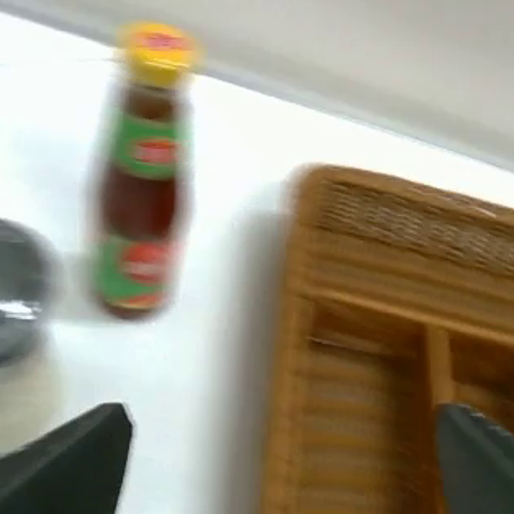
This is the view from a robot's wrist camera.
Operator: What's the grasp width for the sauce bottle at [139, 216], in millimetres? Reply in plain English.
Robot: I'd put it at 38 mm.
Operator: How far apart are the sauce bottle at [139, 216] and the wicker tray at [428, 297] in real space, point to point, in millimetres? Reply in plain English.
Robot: Close to 244 mm.
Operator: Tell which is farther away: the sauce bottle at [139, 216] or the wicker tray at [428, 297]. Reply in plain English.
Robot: The more distant is the wicker tray.
